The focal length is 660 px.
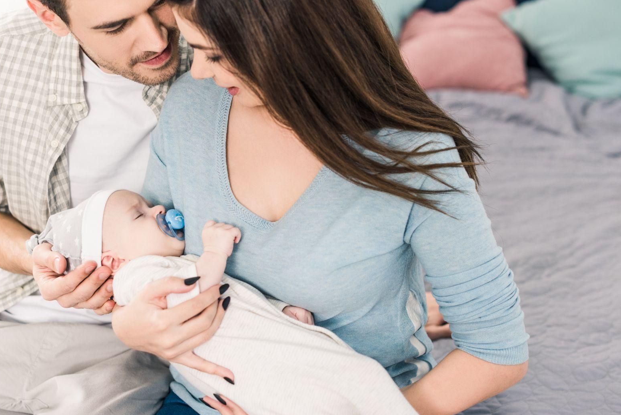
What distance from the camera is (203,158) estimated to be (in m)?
1.18

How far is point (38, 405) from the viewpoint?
4.19 feet

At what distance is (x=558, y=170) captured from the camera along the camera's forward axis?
218 cm

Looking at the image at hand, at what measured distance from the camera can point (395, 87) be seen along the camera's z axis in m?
1.06

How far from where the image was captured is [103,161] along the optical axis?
4.78 feet

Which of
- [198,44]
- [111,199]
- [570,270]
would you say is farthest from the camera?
[570,270]

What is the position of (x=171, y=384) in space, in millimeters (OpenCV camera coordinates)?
(-274, 347, 1295)

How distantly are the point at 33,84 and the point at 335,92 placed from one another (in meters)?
0.79

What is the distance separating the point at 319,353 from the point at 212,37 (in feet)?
1.65

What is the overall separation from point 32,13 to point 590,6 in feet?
7.20

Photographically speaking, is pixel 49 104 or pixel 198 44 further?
pixel 49 104

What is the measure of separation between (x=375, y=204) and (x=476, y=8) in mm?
2146

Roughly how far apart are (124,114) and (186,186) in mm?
368

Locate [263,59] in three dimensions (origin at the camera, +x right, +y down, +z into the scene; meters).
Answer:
(-0.07, -0.21, 0.95)

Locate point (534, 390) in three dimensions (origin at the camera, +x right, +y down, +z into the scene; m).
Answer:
(0.46, 0.38, 1.38)

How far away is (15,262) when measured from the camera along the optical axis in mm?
1402

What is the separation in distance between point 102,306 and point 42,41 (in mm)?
631

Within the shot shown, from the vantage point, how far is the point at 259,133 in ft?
3.82

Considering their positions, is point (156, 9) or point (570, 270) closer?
point (156, 9)

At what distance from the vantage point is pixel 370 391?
1.00 metres

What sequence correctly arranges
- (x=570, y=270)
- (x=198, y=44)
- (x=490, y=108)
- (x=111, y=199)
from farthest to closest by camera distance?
(x=490, y=108), (x=570, y=270), (x=111, y=199), (x=198, y=44)

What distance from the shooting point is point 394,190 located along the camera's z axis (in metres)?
1.01

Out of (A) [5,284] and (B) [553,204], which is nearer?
(A) [5,284]
